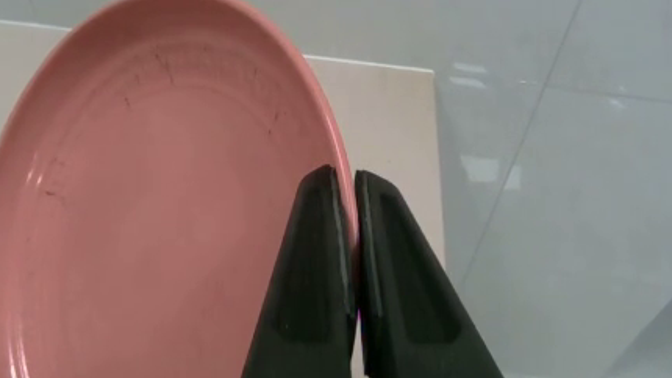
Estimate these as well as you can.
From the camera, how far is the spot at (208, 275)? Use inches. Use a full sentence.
Measured from the camera, the spot at (208, 275) is 6.0 inches away.

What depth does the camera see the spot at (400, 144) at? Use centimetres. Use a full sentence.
The camera is separated from the spot at (400, 144) by 70.6 centimetres.

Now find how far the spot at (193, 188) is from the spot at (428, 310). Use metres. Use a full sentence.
Going straight from the spot at (428, 310) to the spot at (193, 188) covers 0.099 metres.

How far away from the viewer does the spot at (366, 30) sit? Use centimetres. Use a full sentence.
The estimated depth of the spot at (366, 30) from the camera is 74.0 centimetres.

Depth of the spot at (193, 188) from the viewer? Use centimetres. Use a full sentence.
The spot at (193, 188) lies at roughly 16.1 centimetres from the camera.

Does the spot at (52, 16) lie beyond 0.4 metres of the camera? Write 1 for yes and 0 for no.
1

